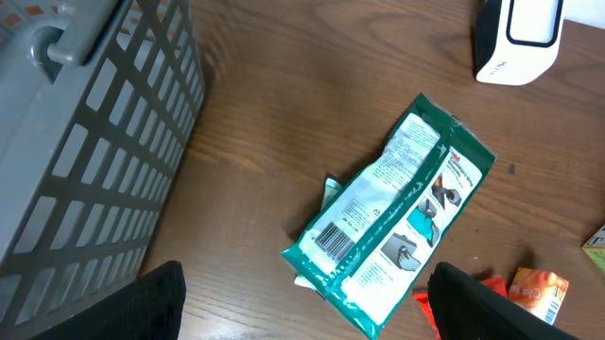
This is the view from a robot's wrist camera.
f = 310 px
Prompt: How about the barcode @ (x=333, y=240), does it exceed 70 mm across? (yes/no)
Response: no

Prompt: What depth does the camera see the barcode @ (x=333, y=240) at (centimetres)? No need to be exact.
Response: 34 cm

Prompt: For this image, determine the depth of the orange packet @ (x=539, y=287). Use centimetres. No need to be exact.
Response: 35 cm

